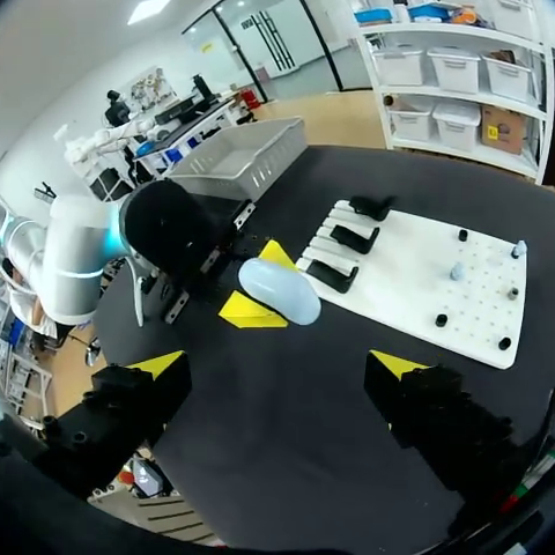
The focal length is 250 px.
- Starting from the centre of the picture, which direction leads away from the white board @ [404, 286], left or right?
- left
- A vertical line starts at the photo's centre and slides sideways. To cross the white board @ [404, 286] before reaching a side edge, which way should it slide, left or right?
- right
